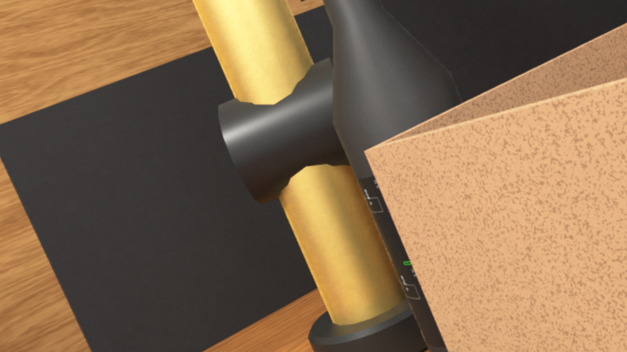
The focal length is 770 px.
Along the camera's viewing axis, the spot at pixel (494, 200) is 318 millimeters out.
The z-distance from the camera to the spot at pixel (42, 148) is 778 millimeters.
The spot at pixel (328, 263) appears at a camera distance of 578 millimeters.
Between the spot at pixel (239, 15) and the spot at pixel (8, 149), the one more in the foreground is the spot at pixel (239, 15).
